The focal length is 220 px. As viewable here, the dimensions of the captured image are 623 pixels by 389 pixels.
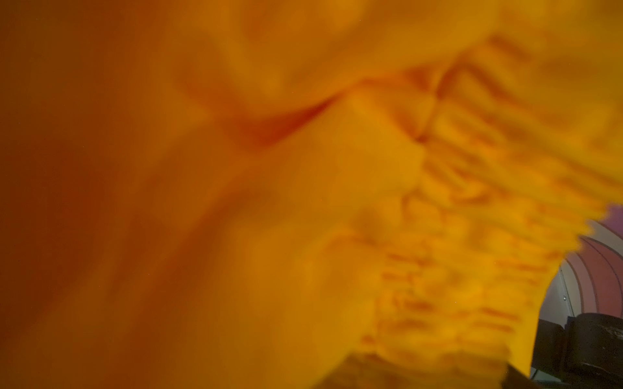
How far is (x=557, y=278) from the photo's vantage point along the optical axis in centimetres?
47.6

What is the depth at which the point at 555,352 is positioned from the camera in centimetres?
26.2
